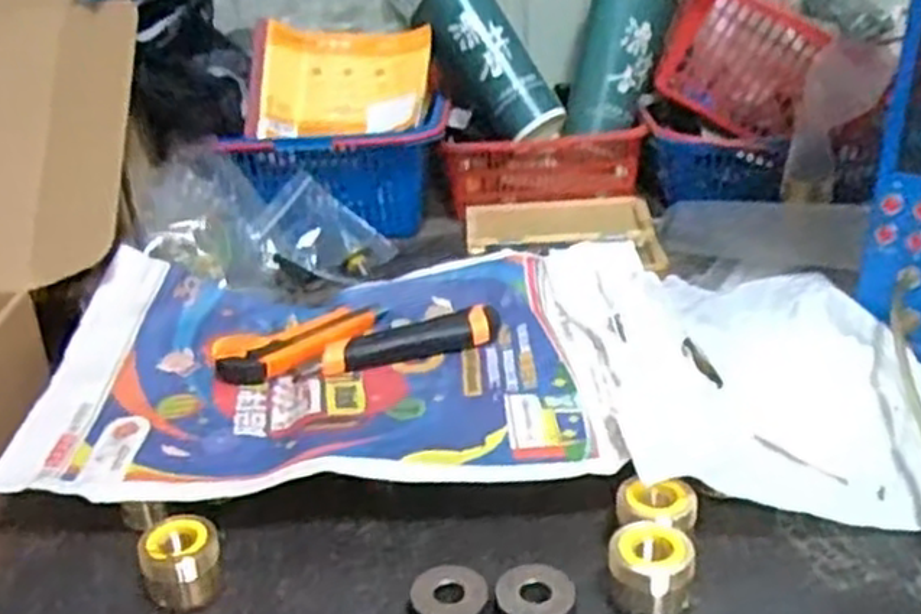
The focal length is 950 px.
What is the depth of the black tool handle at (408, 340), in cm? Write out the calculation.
Endpoints: (317, 368), (498, 320)
Real span: about 13.3 cm
Span in pixels = sqrt((498 - 317)^2 + (368 - 320)^2) = 187 px
Distance from the camera = focal length * real span / span in pixels = 950 * 13.3 / 187 = 67.6 cm
